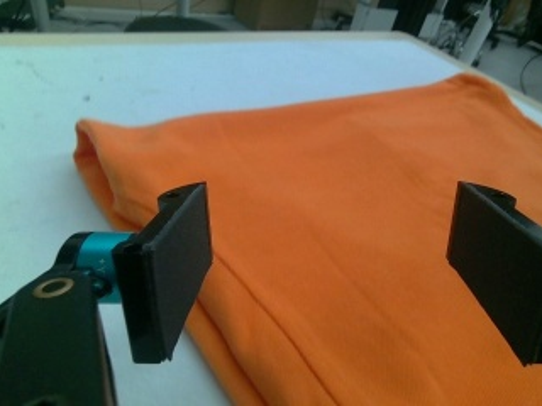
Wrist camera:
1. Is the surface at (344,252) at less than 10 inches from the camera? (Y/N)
Y
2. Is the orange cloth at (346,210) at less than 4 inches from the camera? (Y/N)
N
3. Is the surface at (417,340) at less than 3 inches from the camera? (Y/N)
N
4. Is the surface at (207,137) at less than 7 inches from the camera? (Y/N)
N
